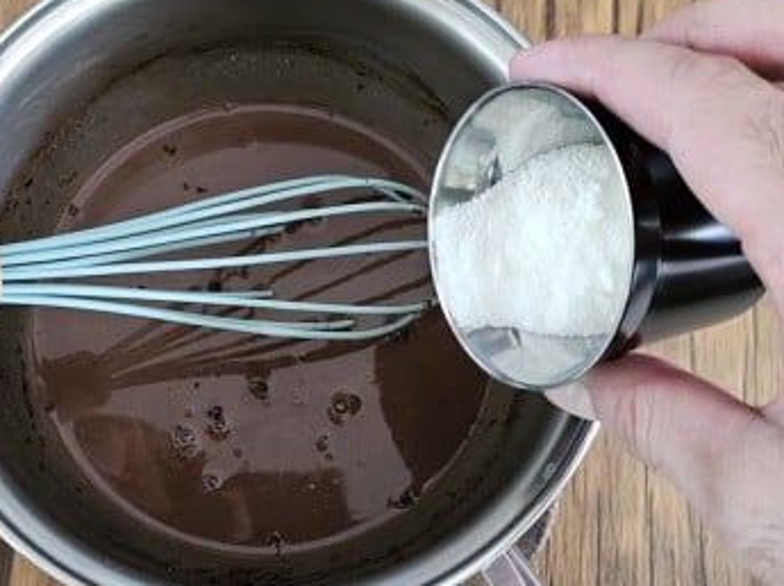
Quick check: how far is the sugar in measuring cup near (571, 239) from the chocolate mixture near (255, 396) in centimeters?
11.6 cm
What is the distance between the camera and the whisk wire in centimeters?
49.1 cm
Tell me the distance between the camera and the sugar in measuring cup near (571, 239). (Unit: centimeters)
42.3 cm
Do you know how wide the sugar in measuring cup near (571, 239) is in centimeters?
6.0 cm
please estimate depth for the chocolate mixture
(Unit: centimeters)
50.9 cm
